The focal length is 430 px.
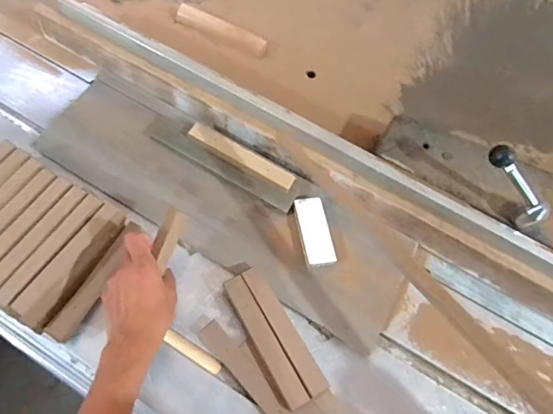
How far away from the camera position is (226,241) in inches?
24.33

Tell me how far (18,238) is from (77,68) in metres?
0.339

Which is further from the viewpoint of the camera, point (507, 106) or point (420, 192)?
point (507, 106)

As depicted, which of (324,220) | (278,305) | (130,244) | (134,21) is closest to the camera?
(130,244)

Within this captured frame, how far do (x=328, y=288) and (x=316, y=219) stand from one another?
0.319 ft

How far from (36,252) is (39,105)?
283 mm

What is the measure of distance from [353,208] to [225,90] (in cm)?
25.1

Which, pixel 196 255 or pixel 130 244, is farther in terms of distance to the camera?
pixel 196 255

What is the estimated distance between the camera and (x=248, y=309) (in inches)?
22.19

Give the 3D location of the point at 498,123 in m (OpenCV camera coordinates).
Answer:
(0.385, -0.147, 0.818)

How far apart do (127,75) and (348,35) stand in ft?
1.398

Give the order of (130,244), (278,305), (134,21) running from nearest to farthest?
(130,244)
(278,305)
(134,21)

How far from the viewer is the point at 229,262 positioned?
61.0 centimetres

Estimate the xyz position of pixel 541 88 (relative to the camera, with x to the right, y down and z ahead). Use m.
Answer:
(0.462, -0.210, 0.830)

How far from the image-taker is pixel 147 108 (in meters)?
0.683

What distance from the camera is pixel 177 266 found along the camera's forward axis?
0.598m

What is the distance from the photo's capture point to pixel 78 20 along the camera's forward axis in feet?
2.119

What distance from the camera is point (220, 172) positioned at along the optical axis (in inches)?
25.36

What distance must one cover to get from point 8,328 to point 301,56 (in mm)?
655

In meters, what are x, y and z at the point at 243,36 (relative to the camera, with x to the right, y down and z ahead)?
(-0.062, -0.307, 0.777)

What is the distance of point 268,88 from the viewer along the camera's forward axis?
0.782m

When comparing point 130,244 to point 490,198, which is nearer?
point 130,244

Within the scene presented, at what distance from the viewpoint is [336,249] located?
629 millimetres
